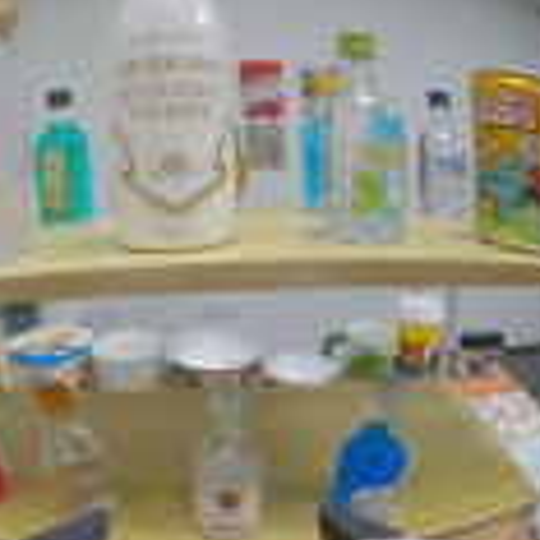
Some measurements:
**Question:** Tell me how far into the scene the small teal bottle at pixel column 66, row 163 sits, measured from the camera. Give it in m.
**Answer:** 0.243 m

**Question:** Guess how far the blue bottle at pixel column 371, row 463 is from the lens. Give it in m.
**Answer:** 0.197 m

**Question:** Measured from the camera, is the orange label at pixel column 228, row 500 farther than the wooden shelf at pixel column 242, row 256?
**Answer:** yes

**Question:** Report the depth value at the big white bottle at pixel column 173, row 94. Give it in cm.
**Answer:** 13.7 cm

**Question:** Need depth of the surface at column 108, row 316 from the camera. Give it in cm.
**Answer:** 202.3 cm

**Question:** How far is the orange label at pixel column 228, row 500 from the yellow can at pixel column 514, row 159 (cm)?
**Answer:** 22.8 cm

